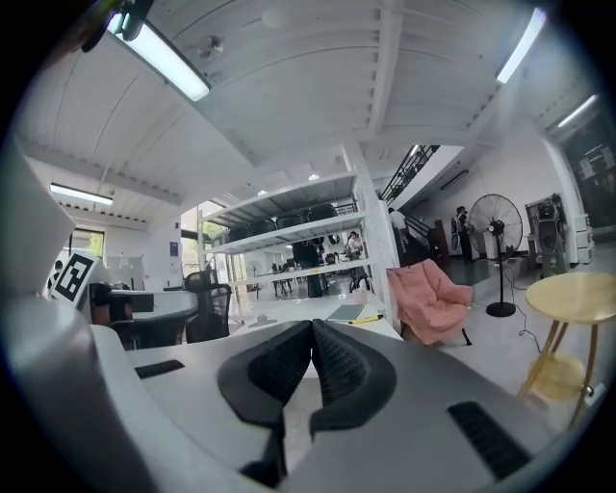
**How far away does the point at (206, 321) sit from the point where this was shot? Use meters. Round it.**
roughly 1.06m

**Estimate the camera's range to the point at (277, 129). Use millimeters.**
roughly 1781mm

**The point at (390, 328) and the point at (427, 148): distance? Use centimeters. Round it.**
roughly 556cm

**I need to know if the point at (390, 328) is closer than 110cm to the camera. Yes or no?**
yes

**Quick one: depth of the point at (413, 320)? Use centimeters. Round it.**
roughly 110cm

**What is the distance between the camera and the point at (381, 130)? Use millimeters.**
roughly 1855mm

